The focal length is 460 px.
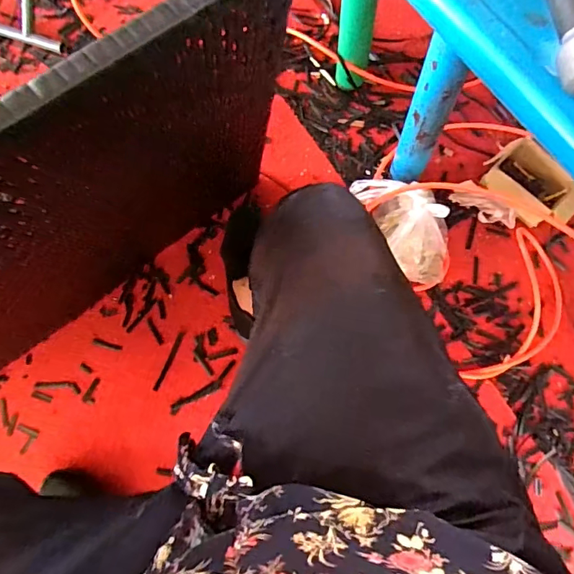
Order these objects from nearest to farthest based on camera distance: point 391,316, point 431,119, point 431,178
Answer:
point 391,316 → point 431,119 → point 431,178

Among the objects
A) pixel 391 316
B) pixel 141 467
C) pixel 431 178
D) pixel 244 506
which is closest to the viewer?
pixel 244 506

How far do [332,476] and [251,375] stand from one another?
10.0 cm

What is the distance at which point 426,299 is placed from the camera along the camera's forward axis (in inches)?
32.50

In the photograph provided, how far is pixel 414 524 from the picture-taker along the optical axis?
0.286 metres

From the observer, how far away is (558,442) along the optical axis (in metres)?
0.782

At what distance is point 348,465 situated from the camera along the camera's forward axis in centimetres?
35.8

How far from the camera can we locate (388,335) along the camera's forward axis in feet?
1.232

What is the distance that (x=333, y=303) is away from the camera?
1.267ft

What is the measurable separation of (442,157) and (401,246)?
0.837 feet

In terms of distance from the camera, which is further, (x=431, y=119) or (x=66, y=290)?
(x=66, y=290)

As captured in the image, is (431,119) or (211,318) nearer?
(431,119)

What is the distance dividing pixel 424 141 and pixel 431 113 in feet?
0.231

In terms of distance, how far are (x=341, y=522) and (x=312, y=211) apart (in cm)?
23.2

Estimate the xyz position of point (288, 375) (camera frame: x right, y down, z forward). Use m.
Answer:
(0.002, 0.069, 0.386)

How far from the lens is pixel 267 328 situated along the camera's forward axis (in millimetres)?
400

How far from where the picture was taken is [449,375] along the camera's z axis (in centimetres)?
37.5

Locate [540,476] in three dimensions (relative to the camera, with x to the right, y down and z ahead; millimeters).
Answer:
(406, 295, 763)

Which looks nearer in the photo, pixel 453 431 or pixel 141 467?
pixel 453 431

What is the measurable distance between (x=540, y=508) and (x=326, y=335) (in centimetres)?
60.3

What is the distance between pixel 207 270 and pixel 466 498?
617 mm

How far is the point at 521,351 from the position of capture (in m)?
0.787

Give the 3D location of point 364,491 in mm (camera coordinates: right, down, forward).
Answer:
(56, 144, 349)
